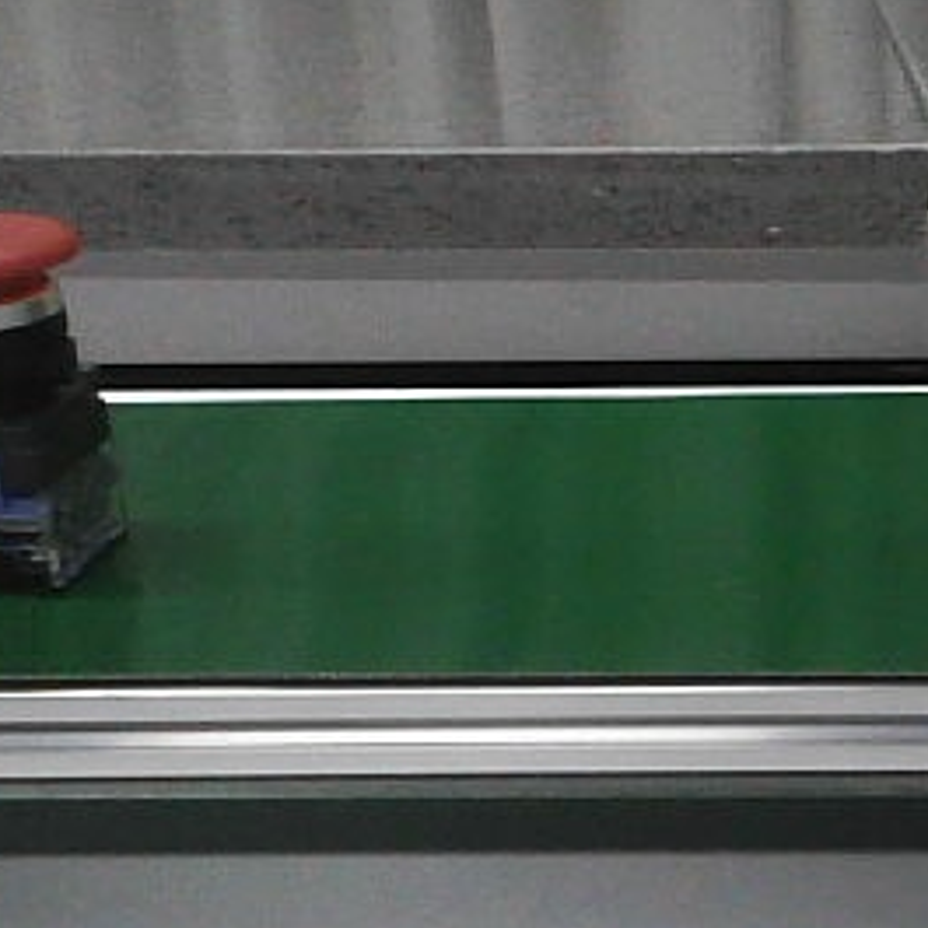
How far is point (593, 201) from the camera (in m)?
0.649
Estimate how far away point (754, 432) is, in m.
0.450
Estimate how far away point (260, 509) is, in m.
0.411
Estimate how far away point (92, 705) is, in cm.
34.9
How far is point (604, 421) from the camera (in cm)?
45.8
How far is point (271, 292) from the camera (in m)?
0.686
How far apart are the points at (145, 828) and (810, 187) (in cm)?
35.1
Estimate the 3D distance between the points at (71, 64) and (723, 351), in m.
0.813
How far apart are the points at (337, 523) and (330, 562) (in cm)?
2.1
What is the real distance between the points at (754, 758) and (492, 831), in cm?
8.7
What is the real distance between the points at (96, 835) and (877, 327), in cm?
38.3
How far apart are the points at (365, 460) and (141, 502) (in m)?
0.056
